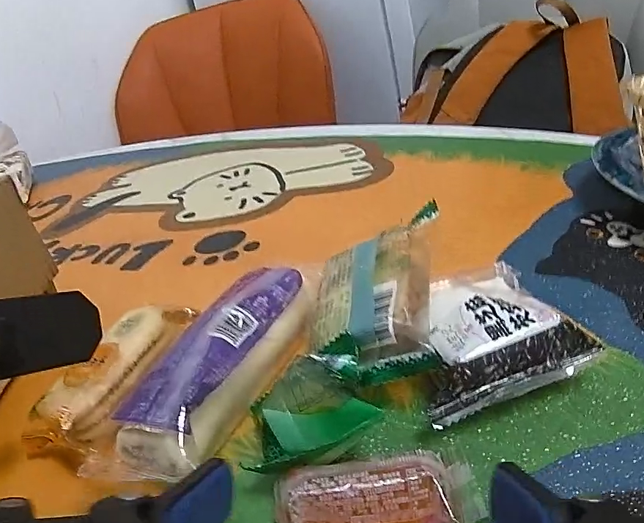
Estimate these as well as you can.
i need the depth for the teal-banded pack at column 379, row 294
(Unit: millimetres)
207 millimetres
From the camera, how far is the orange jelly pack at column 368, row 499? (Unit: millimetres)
151 millimetres
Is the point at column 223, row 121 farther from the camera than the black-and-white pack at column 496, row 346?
yes
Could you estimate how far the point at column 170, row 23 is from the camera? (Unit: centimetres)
113.7 centimetres
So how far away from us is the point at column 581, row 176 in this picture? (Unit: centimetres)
35.5 centimetres
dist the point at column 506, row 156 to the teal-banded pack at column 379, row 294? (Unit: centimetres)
25.2 centimetres
